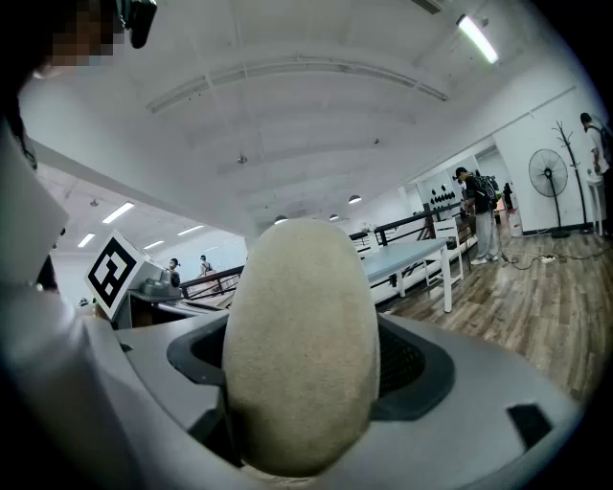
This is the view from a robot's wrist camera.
Give an estimate of the distance between point column 296, row 122 and point column 311, row 160. I need it in m. Reply in plain English. About 1.30 m.
the depth at point column 352, row 306 in m? Reply in plain English. Depth: 0.08 m.
Which is nearer to the camera, would you say: point column 311, row 160 or point column 203, row 170? Reply in plain English. Point column 203, row 170 is nearer the lens.
